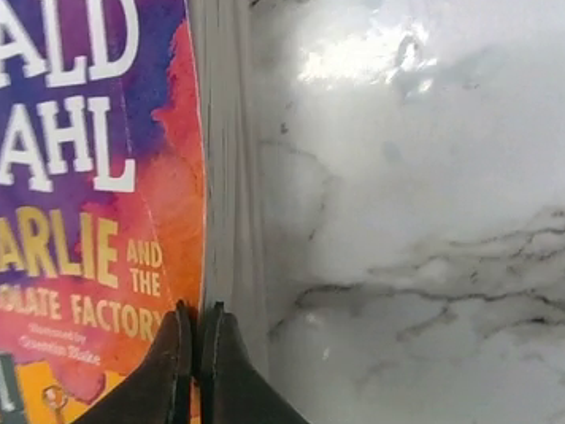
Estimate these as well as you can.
How long would a straight line from the spot at pixel 275,131 to the spot at pixel 189,26 be? [mm] Reply in plain English.

Approximately 34 mm.

Find the distance between the spot at pixel 189,26 and the camera. [mm] Reply in plain English.

139 mm from the camera.

Measure the straight-line distance from the spot at pixel 405,326 to the spot at pixel 515,73. [mm] Reply in plain English.

approx 63 mm

Determine whether the spot at pixel 275,131 is located at a distance greater than 88 mm from the camera.

Yes

